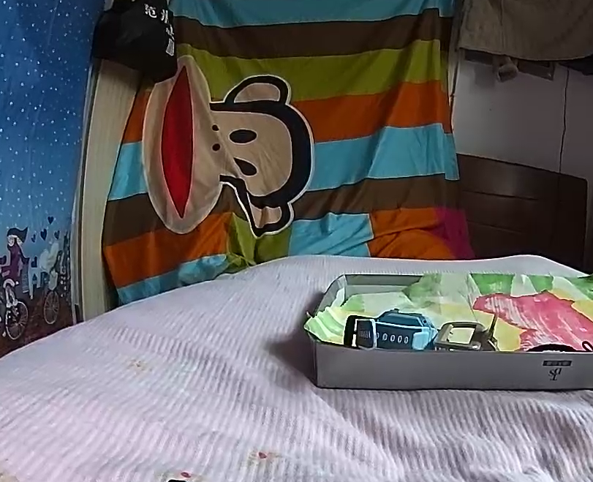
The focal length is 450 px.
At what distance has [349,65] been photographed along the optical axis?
1769 millimetres

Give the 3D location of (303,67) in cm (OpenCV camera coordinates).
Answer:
(0.0, -71.8, 176.8)

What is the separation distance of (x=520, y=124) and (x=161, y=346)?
190.0 centimetres

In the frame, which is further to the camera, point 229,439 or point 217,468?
point 229,439

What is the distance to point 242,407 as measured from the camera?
0.25 metres

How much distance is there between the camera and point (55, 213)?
1.10 metres

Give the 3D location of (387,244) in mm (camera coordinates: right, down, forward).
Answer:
(298, 10, 1466)

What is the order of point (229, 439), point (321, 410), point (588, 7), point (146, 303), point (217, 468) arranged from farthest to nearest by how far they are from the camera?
point (588, 7) > point (146, 303) > point (321, 410) > point (229, 439) > point (217, 468)

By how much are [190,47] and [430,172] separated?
1.07 meters

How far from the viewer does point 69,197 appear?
1182 millimetres

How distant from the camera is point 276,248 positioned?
1.50 m

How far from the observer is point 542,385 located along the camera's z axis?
0.28 m

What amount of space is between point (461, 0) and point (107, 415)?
2115mm

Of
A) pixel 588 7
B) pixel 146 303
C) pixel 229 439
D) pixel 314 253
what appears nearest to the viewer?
pixel 229 439

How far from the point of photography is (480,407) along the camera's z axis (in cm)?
26.8

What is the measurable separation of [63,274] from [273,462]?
3.922ft

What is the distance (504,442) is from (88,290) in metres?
1.44

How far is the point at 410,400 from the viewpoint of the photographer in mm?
292

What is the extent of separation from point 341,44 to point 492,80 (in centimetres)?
66.6

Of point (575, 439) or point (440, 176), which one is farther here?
point (440, 176)

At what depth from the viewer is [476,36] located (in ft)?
5.61

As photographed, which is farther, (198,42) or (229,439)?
(198,42)

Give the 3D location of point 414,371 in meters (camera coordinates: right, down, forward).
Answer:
(0.083, 0.092, 0.300)
